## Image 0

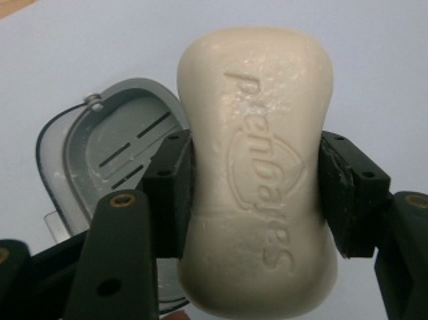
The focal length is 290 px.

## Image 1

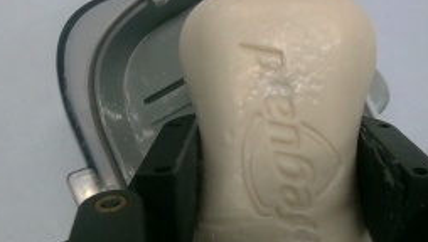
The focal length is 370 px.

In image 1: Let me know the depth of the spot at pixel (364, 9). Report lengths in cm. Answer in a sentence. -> I'd say 16.8 centimetres.
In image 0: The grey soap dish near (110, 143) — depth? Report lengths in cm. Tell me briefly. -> Close to 18.2 centimetres.
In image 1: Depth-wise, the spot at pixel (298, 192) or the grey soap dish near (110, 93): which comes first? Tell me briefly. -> The spot at pixel (298, 192).
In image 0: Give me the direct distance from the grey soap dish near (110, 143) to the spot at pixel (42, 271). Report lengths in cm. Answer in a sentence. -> I'd say 12.3 centimetres.
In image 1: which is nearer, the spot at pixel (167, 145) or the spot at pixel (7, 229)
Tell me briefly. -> Closer: the spot at pixel (167, 145)
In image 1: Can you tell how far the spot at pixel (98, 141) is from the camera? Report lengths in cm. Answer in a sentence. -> It's roughly 12.5 centimetres from the lens.
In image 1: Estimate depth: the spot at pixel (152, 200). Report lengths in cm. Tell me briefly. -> Maybe 7.7 centimetres.
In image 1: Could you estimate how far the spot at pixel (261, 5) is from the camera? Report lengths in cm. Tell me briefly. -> About 9.0 centimetres.
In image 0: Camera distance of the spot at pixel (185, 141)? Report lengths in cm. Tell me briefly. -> 9.6 centimetres, roughly.
